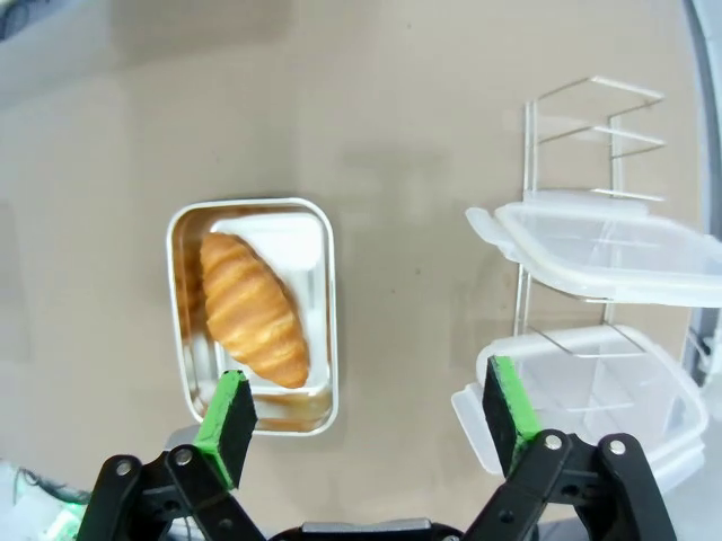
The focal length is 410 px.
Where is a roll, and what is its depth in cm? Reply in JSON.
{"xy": [254, 308], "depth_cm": 30.6}
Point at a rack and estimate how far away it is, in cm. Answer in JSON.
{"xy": [588, 124], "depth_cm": 30.7}
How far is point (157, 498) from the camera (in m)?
0.084
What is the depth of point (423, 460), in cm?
37.5
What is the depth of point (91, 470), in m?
0.402
